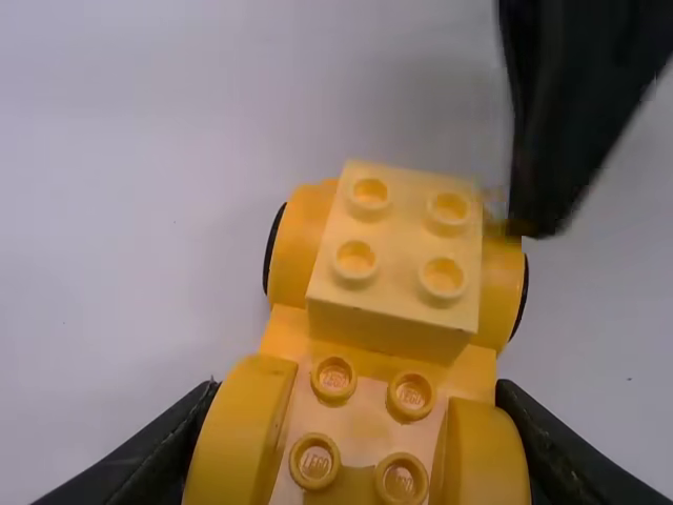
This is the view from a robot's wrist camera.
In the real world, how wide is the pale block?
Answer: Probably around 0.029m.
